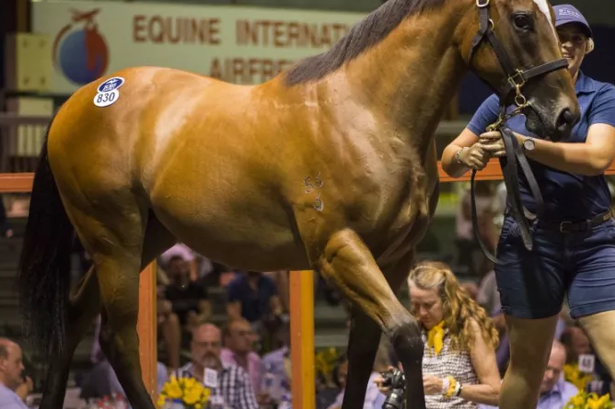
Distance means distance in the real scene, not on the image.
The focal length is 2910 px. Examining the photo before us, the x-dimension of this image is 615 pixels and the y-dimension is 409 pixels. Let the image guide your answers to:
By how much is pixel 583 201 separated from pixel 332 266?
859 mm

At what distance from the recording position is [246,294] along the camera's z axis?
25.9 meters

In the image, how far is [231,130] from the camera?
9976 mm

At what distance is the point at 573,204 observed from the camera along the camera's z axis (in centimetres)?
949

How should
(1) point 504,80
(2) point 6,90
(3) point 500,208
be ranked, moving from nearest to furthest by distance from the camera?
1. (1) point 504,80
2. (3) point 500,208
3. (2) point 6,90

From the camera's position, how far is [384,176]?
928 centimetres

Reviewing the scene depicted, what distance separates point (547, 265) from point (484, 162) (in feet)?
1.90

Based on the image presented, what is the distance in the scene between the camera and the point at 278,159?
9.66 meters

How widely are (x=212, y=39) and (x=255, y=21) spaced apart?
893 millimetres

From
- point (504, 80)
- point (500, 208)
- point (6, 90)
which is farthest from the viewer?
point (6, 90)

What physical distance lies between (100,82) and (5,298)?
13654 mm

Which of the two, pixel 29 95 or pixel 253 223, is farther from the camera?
pixel 29 95

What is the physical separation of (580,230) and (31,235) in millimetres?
2959

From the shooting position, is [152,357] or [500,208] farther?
[500,208]

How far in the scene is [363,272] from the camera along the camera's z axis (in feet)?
30.1

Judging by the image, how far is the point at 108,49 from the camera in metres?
33.0

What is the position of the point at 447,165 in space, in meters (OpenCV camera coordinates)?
(0.47, -0.13, 9.67)

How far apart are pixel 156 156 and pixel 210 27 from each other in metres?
24.3

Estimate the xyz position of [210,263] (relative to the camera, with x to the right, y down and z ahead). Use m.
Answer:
(-0.95, 0.58, 28.60)

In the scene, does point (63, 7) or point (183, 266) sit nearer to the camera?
point (183, 266)

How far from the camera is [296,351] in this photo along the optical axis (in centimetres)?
1248

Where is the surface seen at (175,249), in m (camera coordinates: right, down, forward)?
(-1.20, 0.41, 26.51)

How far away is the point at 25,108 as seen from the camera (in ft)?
104
